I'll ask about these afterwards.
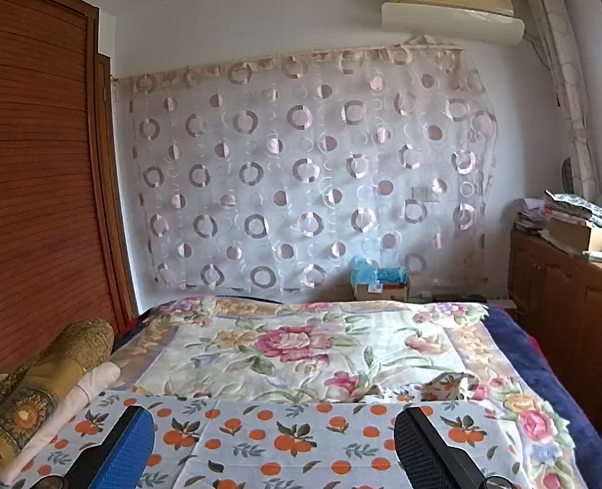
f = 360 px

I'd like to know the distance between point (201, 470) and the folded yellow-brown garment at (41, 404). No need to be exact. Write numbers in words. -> Two hundred twenty millimetres
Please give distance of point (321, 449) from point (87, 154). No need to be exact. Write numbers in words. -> One thousand two hundred forty-four millimetres
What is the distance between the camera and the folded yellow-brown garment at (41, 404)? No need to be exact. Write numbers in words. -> Three hundred thirty-two millimetres
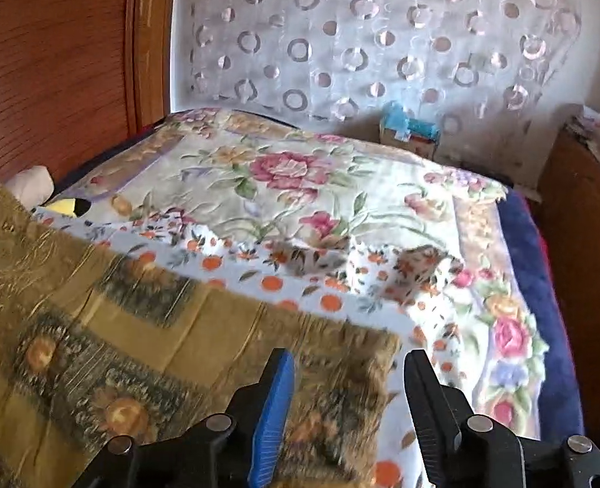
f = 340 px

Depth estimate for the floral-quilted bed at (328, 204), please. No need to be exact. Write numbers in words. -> Nine hundred fifteen millimetres
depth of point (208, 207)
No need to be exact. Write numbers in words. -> Eight hundred forty-three millimetres
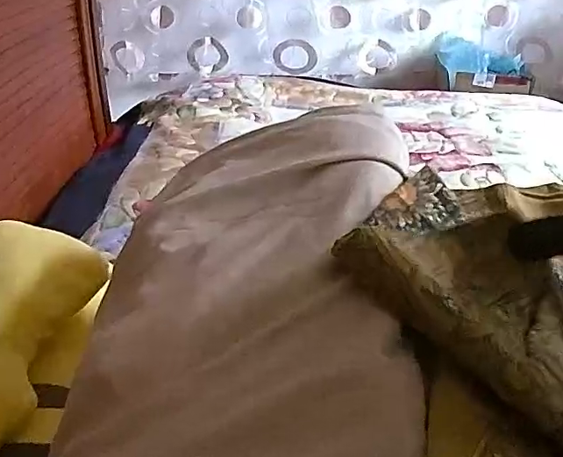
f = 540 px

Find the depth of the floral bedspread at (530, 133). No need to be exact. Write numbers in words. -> One thousand one hundred one millimetres
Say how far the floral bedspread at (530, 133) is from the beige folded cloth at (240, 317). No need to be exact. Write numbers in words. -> One thousand eighty-nine millimetres
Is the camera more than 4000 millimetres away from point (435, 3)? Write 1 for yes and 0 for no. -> 0
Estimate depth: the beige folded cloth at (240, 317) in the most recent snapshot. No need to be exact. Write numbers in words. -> One hundred ninety-eight millimetres
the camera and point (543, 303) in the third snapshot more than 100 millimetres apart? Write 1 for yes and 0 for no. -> 1
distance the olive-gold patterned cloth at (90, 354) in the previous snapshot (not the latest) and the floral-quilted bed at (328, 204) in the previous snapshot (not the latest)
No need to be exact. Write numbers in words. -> Seven hundred forty-seven millimetres
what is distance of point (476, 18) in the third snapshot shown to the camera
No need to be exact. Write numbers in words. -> One thousand eight hundred six millimetres
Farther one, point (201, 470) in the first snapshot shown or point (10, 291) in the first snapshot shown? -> Point (10, 291) in the first snapshot shown
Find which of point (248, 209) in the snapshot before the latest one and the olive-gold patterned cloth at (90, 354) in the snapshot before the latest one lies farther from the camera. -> Point (248, 209) in the snapshot before the latest one
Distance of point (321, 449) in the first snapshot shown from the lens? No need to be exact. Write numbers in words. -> Three hundred fifty-two millimetres
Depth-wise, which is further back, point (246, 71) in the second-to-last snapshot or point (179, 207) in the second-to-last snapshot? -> Point (246, 71) in the second-to-last snapshot
